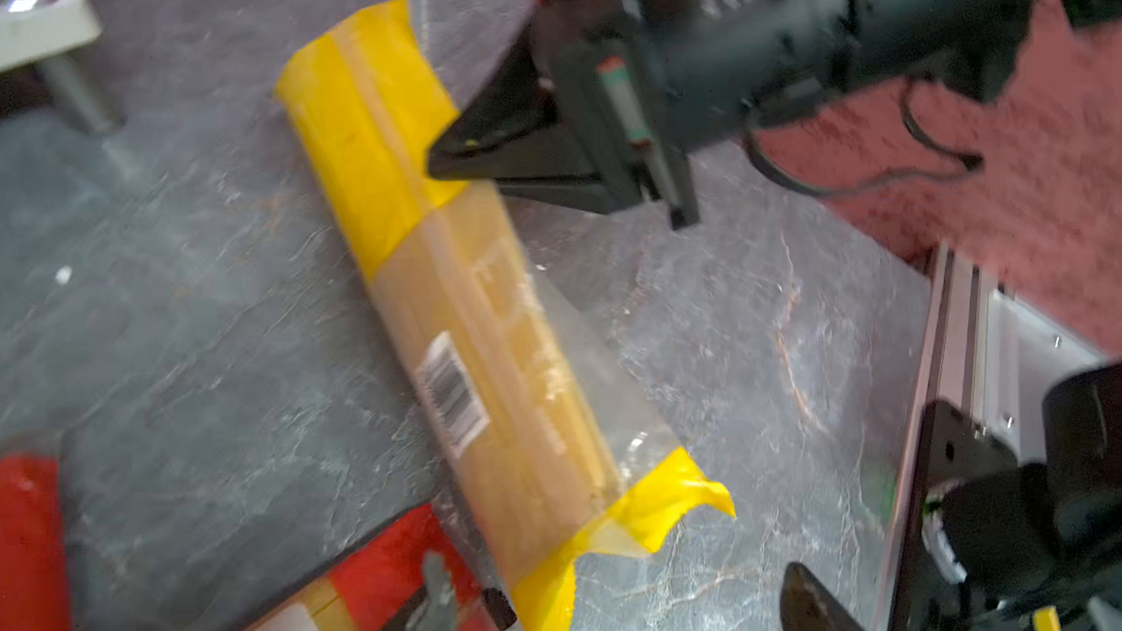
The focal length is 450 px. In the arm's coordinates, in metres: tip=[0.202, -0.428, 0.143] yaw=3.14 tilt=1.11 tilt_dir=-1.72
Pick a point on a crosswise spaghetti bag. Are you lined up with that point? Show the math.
Crosswise spaghetti bag: at (576, 479)
Where the gripper would land, going straight down: (552, 627)
Gap right in the picture ~ -0.002 m
Gap up in the picture ~ 0.033 m
Picture right, in the arm's axes = (cos(yaw), sin(yaw)) = (cos(3.14), sin(3.14)) = (-1.000, 0.002)
Picture up, in the arm's axes = (-sin(yaw), cos(yaw)) = (-0.002, -1.000)
Move = gap right * picture right + gap up * picture up = -0.002 * (-1.000, 0.002) + 0.033 * (-0.002, -1.000) = (0.002, -0.033) m
Target = tip + move = (0.202, -0.428) + (0.002, -0.033) = (0.204, -0.461) m
Distance to move = sqrt(0.002**2 + (-0.033)**2) = 0.033 m
Lined up (within 0.02 m)? 0.033 >= 0.02, so no
